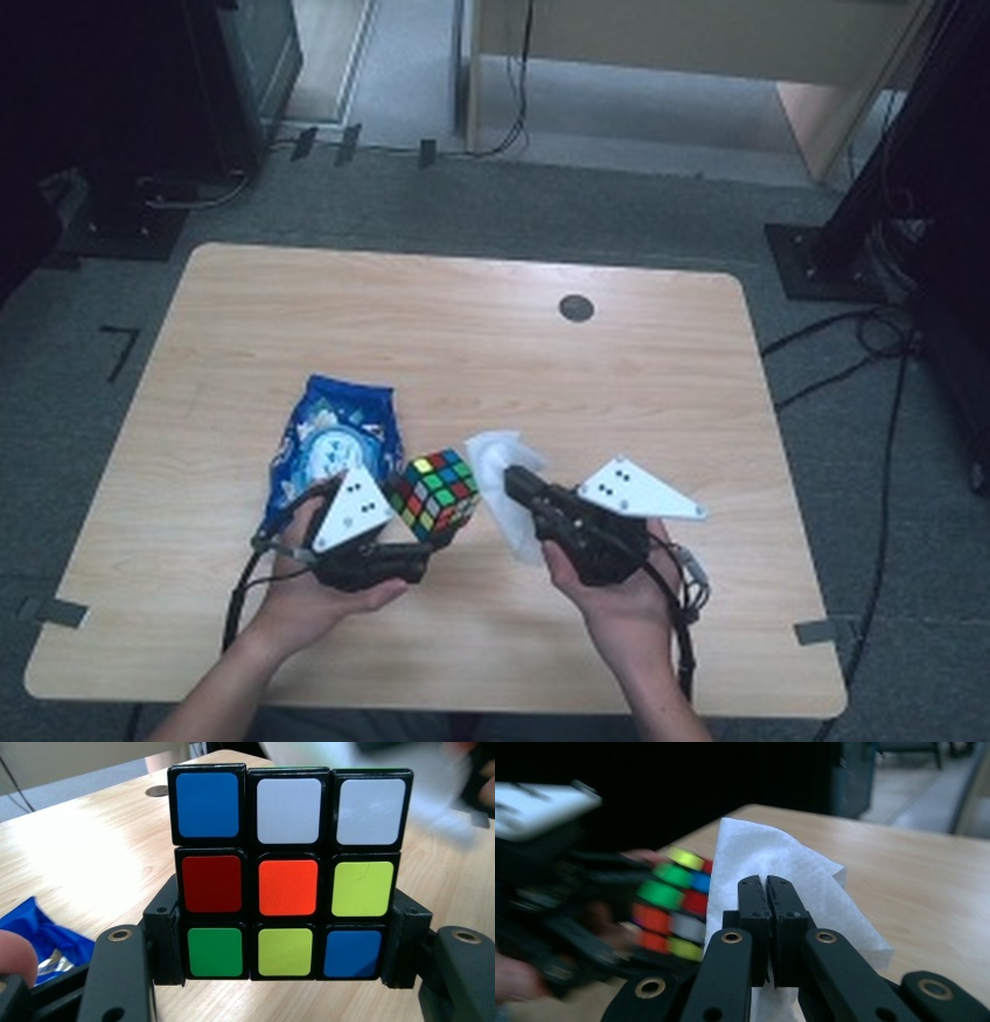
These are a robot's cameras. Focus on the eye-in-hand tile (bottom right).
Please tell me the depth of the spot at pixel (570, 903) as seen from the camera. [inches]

6 inches

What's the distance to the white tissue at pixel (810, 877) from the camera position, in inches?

5 inches

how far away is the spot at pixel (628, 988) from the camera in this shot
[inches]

2 inches

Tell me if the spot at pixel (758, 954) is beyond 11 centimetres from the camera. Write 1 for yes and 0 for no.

0

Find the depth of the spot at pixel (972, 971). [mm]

229 millimetres

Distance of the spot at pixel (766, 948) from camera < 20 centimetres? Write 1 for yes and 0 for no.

1

